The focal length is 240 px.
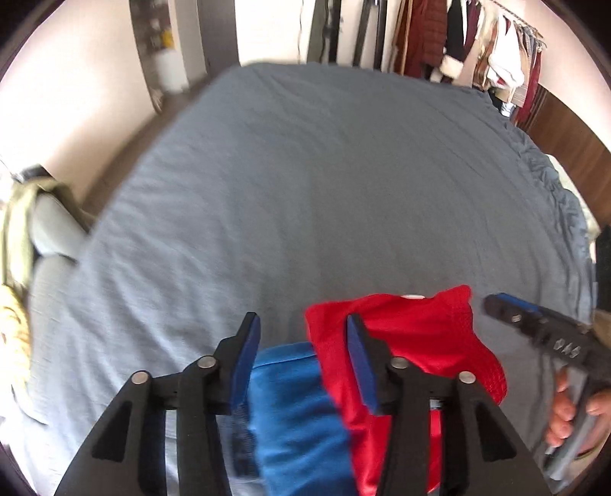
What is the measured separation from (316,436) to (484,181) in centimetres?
64.9

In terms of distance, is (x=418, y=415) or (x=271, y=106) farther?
(x=271, y=106)

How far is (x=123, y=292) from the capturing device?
0.917 ft

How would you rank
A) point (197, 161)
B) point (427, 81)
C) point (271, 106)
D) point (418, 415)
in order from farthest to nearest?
point (427, 81), point (271, 106), point (197, 161), point (418, 415)

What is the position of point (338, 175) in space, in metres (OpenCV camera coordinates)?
(0.065, -0.156, 0.413)

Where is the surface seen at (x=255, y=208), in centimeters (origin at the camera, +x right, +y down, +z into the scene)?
(-7.7, -8.2, 36.7)

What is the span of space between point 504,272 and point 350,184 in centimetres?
34.4

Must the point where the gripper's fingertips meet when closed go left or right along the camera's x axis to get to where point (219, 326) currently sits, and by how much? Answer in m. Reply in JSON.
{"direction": "left", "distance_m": 0.105}

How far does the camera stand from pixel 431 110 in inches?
25.22

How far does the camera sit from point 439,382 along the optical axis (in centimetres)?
6.7

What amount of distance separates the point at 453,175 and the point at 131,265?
675 mm

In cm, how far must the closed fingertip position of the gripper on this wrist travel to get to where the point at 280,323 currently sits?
15.8

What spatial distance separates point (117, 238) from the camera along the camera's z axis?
1.081 feet

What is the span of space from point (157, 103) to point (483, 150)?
261.5cm

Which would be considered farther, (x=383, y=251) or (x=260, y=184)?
(x=260, y=184)

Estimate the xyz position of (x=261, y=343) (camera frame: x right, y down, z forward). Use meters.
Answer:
(-0.050, 0.101, 0.266)

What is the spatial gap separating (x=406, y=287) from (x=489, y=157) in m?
0.62

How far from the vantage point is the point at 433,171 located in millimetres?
442

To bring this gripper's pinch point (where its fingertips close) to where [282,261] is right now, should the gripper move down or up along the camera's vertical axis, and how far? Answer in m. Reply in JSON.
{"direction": "up", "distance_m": 0.032}

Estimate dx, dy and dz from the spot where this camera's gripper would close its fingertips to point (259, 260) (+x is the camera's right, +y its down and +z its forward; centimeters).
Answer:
(-6.0, -3.4, 19.1)

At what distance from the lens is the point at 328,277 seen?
31.1 cm

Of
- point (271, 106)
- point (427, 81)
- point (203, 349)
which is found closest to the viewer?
point (203, 349)

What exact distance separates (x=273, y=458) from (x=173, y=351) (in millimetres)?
209

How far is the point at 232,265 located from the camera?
0.32 meters

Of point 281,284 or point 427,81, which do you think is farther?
point 427,81

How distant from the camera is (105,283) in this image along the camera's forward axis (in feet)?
0.92

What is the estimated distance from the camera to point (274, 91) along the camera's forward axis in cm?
62.9
